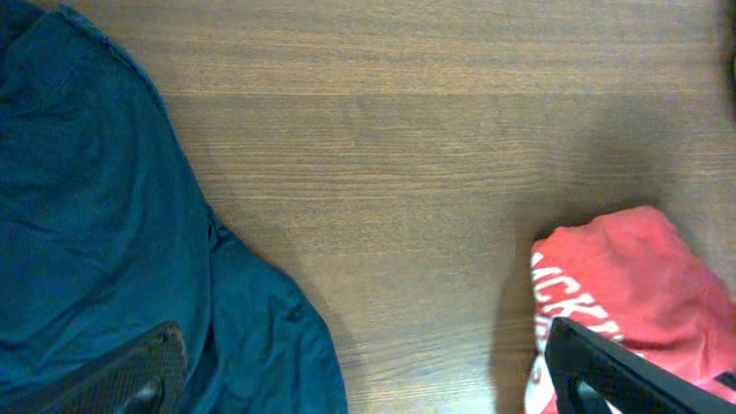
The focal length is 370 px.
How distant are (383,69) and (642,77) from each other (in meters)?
0.308

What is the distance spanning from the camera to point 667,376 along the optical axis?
2.54 inches

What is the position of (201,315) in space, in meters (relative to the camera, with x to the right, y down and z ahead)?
(-0.137, 0.089, 0.305)

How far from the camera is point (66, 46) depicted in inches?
12.07

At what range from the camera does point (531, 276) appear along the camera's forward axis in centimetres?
37.8

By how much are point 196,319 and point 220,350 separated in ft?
0.107

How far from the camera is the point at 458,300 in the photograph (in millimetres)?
364

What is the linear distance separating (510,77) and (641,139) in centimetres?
16.9

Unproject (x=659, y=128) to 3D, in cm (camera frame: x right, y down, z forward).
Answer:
(33.5, -9.2, 42.6)

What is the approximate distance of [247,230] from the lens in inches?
13.53

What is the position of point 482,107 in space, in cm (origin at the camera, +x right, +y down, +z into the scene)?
(12.0, -10.6, 39.6)

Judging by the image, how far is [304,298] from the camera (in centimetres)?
33.3

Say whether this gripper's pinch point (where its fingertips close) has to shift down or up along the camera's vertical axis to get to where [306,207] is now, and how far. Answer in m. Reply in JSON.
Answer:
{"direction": "up", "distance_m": 0.034}

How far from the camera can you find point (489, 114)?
39.6cm

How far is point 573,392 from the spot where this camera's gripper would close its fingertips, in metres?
0.050

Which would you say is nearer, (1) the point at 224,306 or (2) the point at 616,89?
(1) the point at 224,306

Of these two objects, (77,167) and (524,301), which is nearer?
(77,167)

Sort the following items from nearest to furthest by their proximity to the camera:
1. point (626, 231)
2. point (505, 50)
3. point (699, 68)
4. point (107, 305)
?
point (107, 305), point (626, 231), point (505, 50), point (699, 68)

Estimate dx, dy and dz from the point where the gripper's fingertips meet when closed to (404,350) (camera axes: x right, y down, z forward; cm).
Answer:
(3.4, 10.0, 25.5)

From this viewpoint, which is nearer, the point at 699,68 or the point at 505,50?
the point at 505,50

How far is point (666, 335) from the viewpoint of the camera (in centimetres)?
31.5

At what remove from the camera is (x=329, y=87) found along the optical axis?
1.226 ft

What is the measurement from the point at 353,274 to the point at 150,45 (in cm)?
29.2

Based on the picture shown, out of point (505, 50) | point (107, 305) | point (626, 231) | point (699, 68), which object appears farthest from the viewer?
point (699, 68)

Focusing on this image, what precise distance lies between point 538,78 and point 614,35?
4.71 inches

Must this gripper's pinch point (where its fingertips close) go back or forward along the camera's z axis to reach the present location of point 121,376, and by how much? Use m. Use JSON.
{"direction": "back", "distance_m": 0.024}

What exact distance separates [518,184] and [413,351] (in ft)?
0.656
